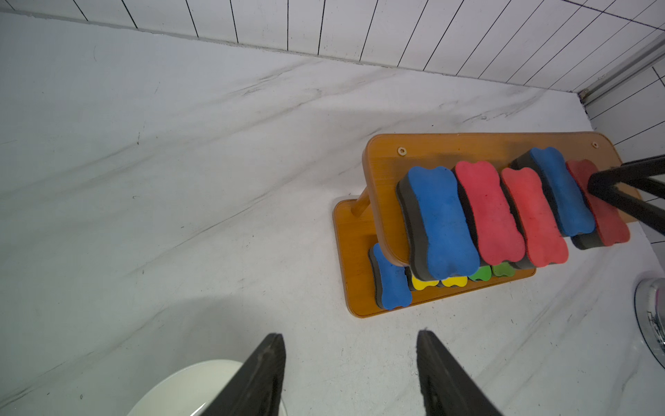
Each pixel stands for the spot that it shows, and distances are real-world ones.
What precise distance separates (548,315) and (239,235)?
0.440 m

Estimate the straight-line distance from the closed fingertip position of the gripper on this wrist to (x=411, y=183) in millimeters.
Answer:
99

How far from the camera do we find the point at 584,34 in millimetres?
439

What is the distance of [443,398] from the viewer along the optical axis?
68 mm

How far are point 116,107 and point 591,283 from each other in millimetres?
721

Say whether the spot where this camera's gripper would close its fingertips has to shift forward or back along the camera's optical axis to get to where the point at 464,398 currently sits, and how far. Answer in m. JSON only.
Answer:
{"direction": "back", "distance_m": 0.034}

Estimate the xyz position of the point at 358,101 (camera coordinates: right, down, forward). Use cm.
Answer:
(2.3, -16.2, 37.8)

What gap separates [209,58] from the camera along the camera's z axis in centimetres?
33.2

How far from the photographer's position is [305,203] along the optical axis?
301 millimetres

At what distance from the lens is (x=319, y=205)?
30.5 centimetres

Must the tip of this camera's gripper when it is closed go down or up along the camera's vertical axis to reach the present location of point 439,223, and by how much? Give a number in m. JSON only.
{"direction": "up", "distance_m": 0.042}

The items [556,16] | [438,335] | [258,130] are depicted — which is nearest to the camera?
[438,335]

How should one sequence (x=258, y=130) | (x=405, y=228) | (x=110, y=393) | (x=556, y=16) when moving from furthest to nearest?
(x=556, y=16)
(x=258, y=130)
(x=110, y=393)
(x=405, y=228)

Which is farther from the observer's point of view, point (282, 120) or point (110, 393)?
point (282, 120)

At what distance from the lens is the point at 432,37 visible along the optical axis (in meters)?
0.402

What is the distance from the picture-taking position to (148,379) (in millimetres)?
213

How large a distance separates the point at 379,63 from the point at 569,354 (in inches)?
20.42

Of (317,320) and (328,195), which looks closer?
(317,320)

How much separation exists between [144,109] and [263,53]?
177mm

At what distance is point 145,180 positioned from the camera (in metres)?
0.264

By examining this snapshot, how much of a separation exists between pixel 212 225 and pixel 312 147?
0.518 ft

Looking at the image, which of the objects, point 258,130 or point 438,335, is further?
point 258,130

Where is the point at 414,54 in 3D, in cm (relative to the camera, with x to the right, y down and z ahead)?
(12.8, -26.4, 42.6)

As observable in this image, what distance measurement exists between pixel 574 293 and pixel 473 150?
34.2 cm

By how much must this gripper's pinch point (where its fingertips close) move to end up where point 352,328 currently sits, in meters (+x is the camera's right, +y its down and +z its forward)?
(0.009, 0.078, 0.173)

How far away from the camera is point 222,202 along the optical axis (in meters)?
0.276

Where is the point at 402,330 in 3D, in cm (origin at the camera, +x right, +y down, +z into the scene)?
(7.0, 13.6, 28.1)
